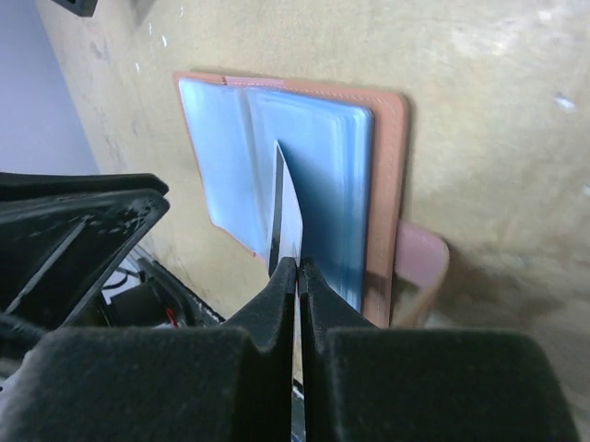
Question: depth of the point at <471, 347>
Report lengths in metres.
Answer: ~0.033 m

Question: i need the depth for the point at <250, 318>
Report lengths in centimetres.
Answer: ~8.5 cm

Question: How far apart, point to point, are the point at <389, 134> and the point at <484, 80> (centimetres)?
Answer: ~3.3 cm

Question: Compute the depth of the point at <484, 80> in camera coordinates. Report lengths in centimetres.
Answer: ~8.6 cm

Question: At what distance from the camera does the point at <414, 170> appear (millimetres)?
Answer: ~112 mm

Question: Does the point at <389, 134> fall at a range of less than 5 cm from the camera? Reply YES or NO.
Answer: NO

